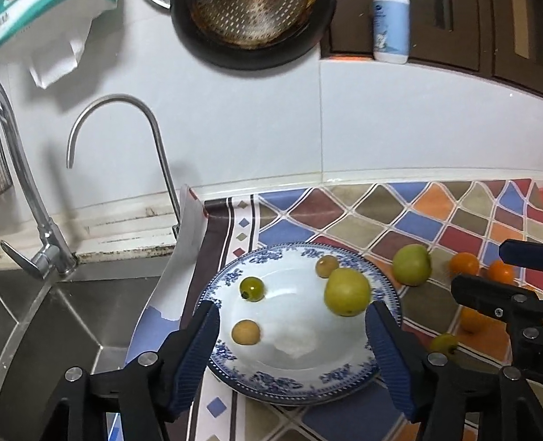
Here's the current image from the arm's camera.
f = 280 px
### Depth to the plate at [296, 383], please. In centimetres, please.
20.3 cm.

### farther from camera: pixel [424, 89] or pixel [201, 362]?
Pixel [424, 89].

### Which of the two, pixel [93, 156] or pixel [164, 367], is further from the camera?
Pixel [93, 156].

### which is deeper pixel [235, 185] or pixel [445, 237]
Pixel [235, 185].

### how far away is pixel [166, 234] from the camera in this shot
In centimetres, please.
45.4 cm.

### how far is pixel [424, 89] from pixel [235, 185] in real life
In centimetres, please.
36.4 cm.

